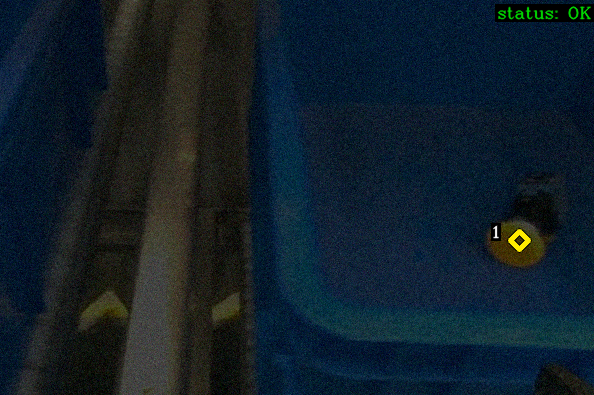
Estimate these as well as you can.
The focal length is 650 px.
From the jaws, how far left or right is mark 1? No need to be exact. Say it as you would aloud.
Twenty-two centimetres to the right.
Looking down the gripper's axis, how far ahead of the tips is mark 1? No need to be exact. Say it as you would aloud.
Thirty-three centimetres.
